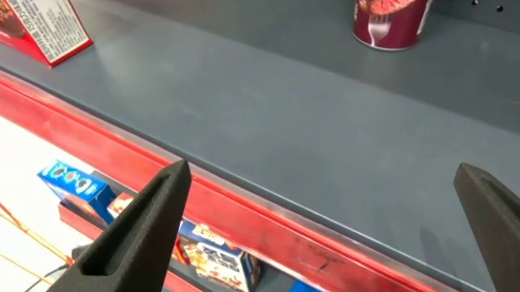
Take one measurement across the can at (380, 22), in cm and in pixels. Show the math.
Physical size ≈ 6.7 cm
Opposite edges: (354, 22), (423, 22)
Size in the image = 423 − 354 = 69 px
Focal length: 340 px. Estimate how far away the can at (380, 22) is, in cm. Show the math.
Distance = focal length × physical size ÷ size in the image = 340 × 6.7 ÷ 69 = 33.0 cm
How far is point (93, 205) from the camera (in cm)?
61.8
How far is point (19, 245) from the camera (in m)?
1.137
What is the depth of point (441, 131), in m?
0.294
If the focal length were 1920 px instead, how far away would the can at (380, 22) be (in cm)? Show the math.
Distance = focal length × physical size ÷ size in the image = 1920 × 6.7 ÷ 69 = 186.4 cm
